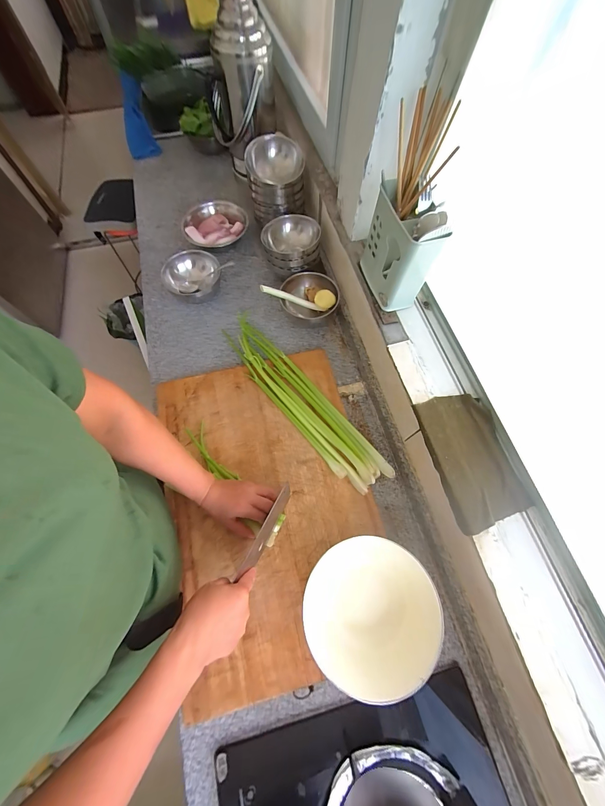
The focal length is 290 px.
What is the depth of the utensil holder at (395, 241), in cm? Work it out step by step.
Endpoints: (384, 178), (391, 312)
Real size ≈ 23.8 cm
Apparent size = sqrt((391 - 384)^2 + (312 - 178)^2) = 134 px
Depth = focal length * real size / apparent size = 290 * 23.8 / 134 = 51.5 cm
